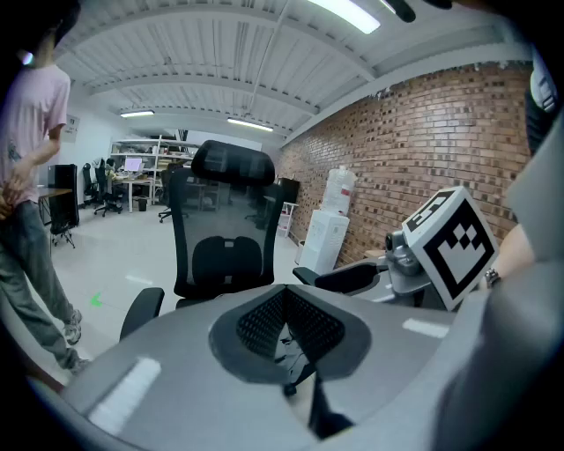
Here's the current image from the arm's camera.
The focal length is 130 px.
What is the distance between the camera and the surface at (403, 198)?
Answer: 107.8 cm, roughly.
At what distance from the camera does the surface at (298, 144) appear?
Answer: 367.6 cm from the camera.
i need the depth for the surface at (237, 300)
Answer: Close to 7.5 cm.
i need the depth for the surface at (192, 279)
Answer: Roughly 55.5 cm from the viewpoint.
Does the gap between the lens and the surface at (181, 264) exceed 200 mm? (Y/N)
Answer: Y
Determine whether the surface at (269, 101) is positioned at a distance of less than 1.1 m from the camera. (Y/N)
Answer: N
